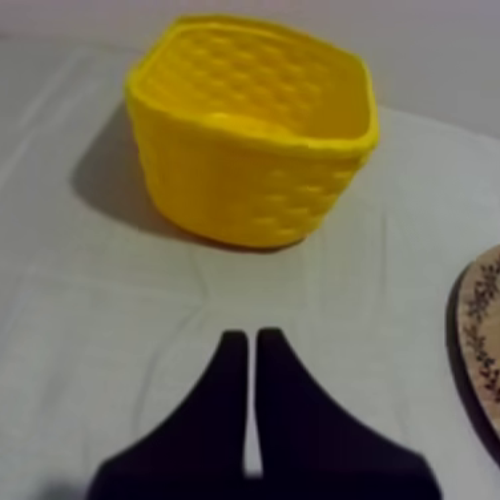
(1) Let's figure out how wide the yellow basket at (251, 100) is.
Solution: 17.6 cm
(2) The yellow basket at (251, 100) is how far from the camera?
Solution: 54.3 cm
